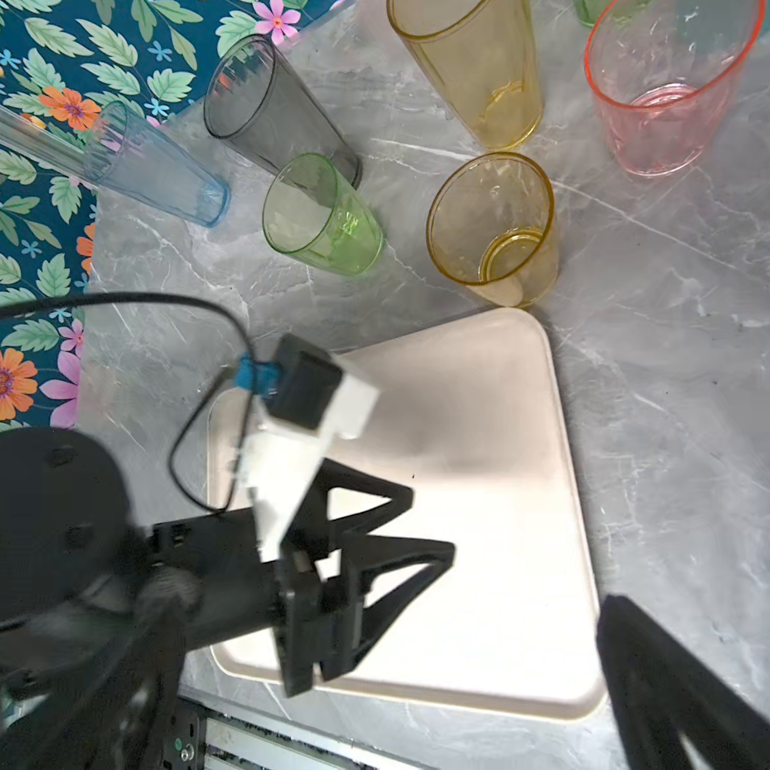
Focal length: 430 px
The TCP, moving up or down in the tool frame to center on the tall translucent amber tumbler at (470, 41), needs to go 138mm up.
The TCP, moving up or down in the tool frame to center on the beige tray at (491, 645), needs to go 225mm down.
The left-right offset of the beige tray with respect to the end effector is 78mm to the right.
